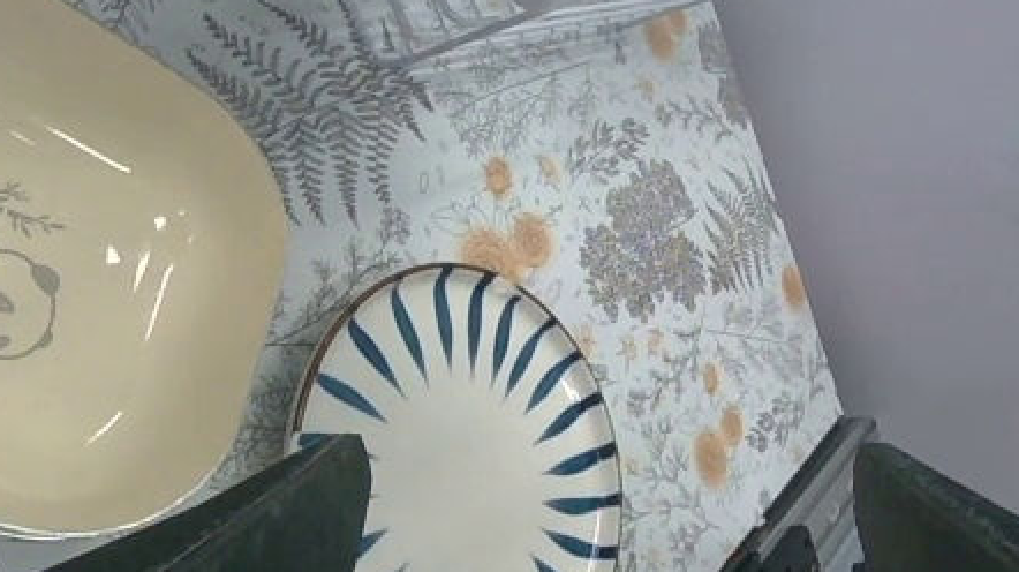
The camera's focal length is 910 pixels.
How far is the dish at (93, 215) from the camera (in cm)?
26.3
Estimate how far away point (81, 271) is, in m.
0.28
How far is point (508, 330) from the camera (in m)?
0.45
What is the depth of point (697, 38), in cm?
70.1
